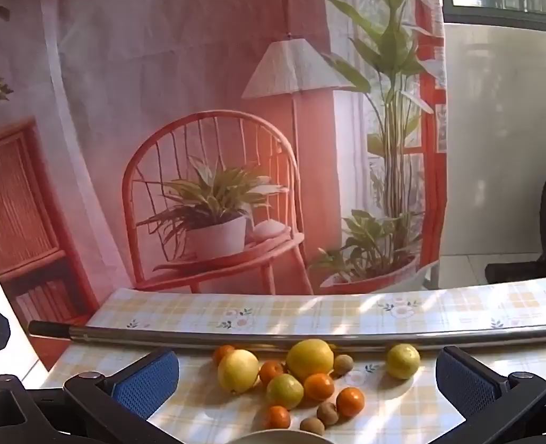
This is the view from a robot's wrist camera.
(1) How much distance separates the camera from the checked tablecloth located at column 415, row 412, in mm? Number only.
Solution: 424
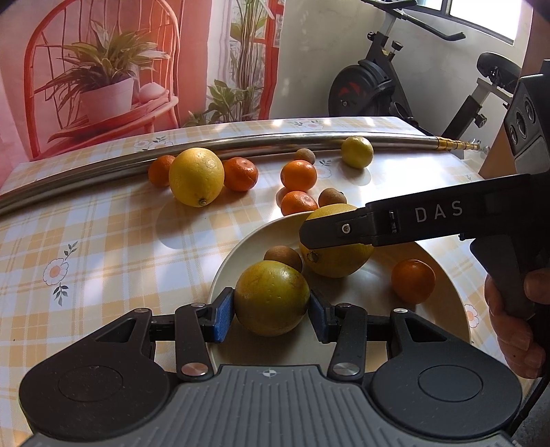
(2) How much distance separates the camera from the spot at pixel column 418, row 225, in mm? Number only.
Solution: 89
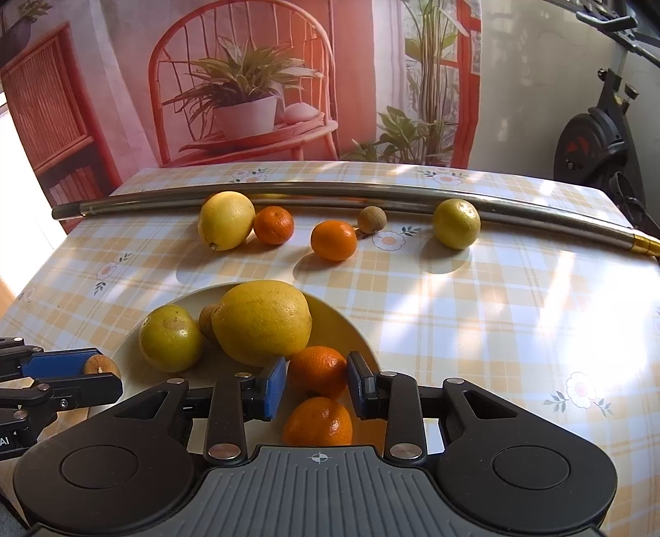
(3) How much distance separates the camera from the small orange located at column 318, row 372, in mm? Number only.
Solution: 143
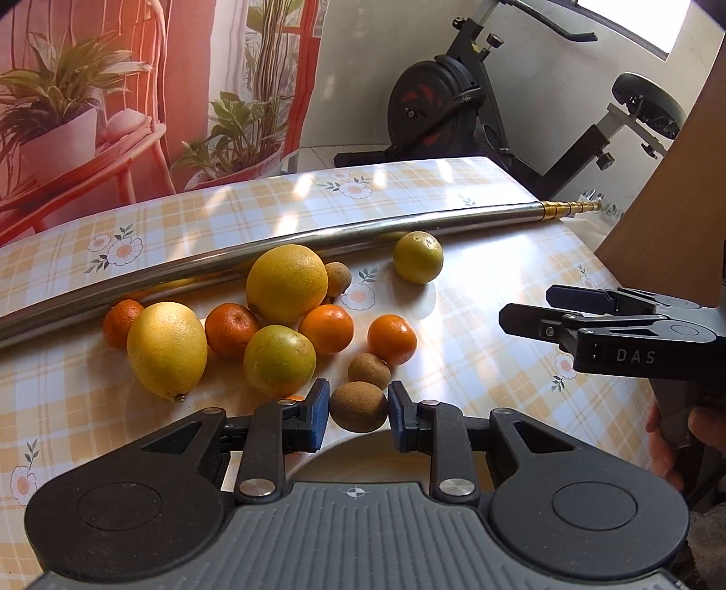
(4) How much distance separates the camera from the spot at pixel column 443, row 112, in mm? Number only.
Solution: 998
